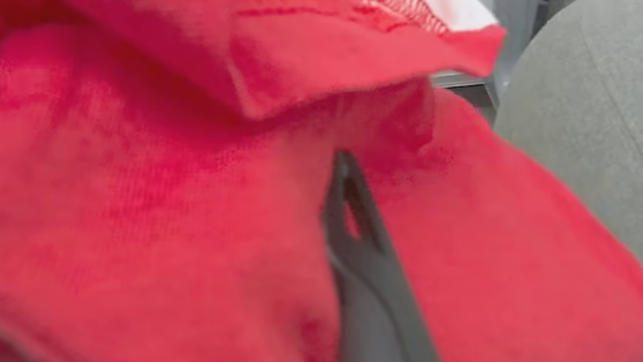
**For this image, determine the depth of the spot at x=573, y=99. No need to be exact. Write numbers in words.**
Thirty-four centimetres

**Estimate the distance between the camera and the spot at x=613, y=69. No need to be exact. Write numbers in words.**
Thirty-three centimetres

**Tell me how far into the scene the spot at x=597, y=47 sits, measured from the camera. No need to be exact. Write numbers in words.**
Thirty-four centimetres

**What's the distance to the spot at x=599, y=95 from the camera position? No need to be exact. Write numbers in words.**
Thirty-two centimetres

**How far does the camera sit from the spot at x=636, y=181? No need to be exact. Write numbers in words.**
Twenty-eight centimetres

